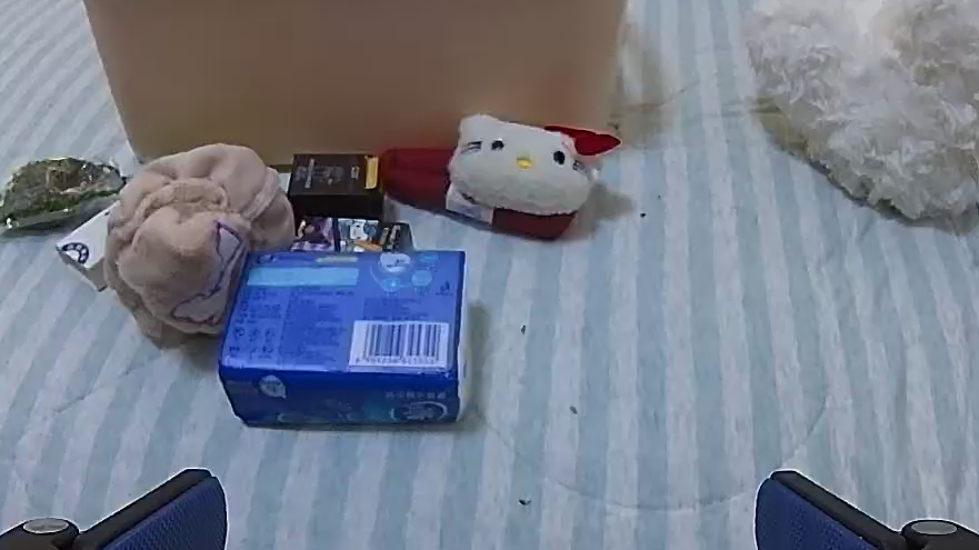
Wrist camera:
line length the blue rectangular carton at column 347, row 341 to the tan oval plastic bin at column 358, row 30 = 16.2 centimeters
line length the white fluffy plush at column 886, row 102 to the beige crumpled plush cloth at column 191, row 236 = 34.5 centimeters
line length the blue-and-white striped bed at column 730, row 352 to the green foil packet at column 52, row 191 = 35.9 centimeters
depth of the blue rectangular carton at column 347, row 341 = 31.7 centimeters
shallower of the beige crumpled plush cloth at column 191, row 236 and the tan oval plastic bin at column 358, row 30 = The beige crumpled plush cloth
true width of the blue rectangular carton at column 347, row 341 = 9.7 centimeters
